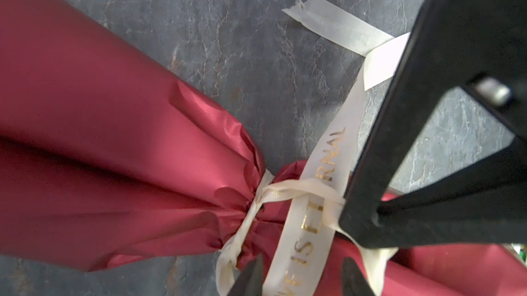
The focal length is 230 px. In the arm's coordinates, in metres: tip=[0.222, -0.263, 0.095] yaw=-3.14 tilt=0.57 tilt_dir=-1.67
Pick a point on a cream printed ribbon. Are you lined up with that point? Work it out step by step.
Cream printed ribbon: pixel (305, 253)
Where the gripper would land: (292, 257)
Error right in the picture ≈ 0.006 m
Error up in the picture ≈ 0.001 m
Picture right, in the arm's axes = (cos(yaw), sin(yaw)) = (cos(-3.14), sin(-3.14)) = (-1.000, -0.002)
Picture up, in the arm's axes = (-sin(yaw), cos(yaw)) = (0.002, -1.000)
Move = error right × picture right + error up × picture up = 0.006 × (-1.000, -0.002) + 0.001 × (0.002, -1.000) = (-0.006, -0.001) m
Target = tip + move = (0.222, -0.263) + (-0.006, -0.001) = (0.216, -0.264) m
Length of the move = √((-0.006)² + (-0.001)²) = 0.006 m
Lined up (within 0.02 m)? 0.006 < 0.02, so yes
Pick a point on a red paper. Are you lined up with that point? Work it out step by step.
Red paper: pixel (113, 171)
Where the gripper would land: (292, 257)
Error right in the picture ≈ -0.083 m
Error up in the picture ≈ 0.039 m
Picture right, in the arm's axes = (cos(yaw), sin(yaw)) = (cos(-3.14), sin(-3.14)) = (-1.000, -0.002)
Picture up, in the arm's axes = (-sin(yaw), cos(yaw)) = (0.002, -1.000)
Move = error right × picture right + error up × picture up = -0.083 × (-1.000, -0.002) + 0.039 × (0.002, -1.000) = (0.083, -0.039) m
Target = tip + move = (0.222, -0.263) + (0.083, -0.039) = (0.305, -0.302) m
Length of the move = √(0.083² + (-0.039)²) = 0.092 m
Lined up (within 0.02 m)? 0.092 ≥ 0.02, so no
